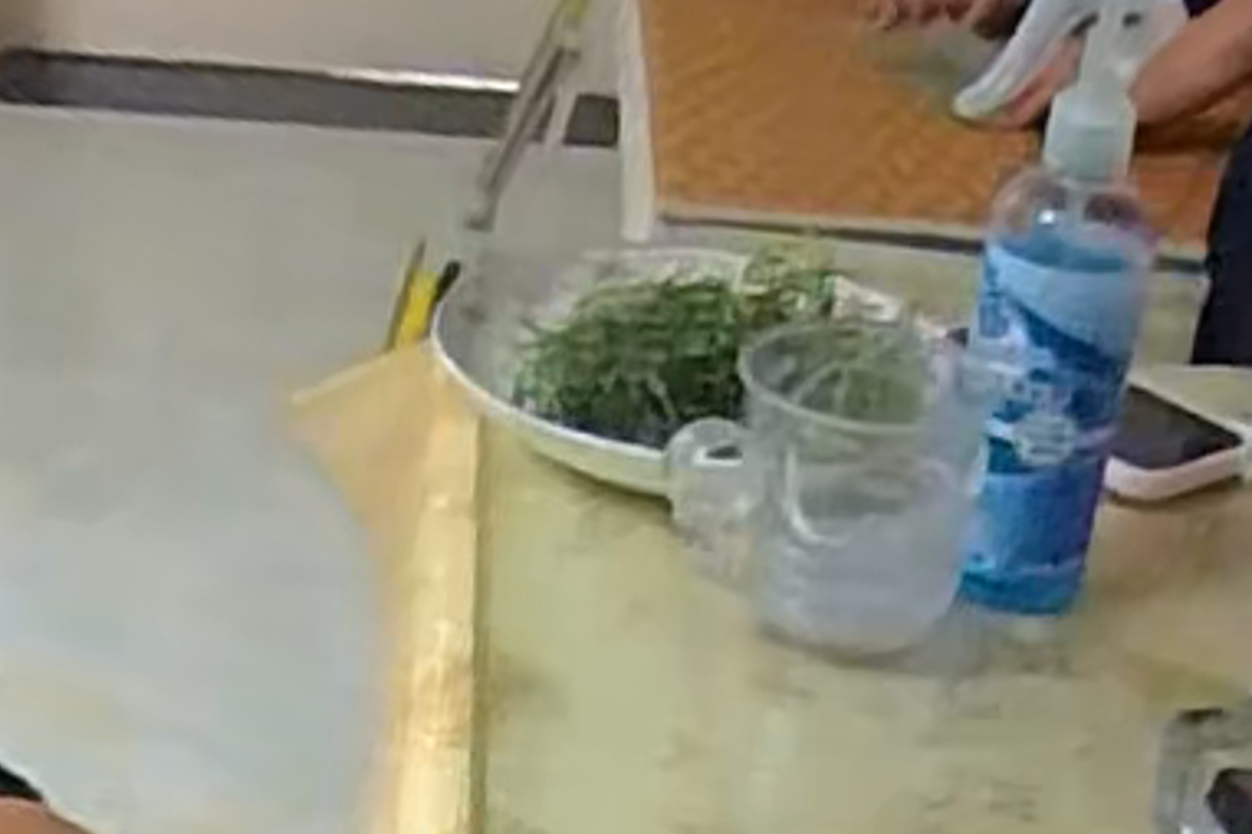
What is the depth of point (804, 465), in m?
0.588
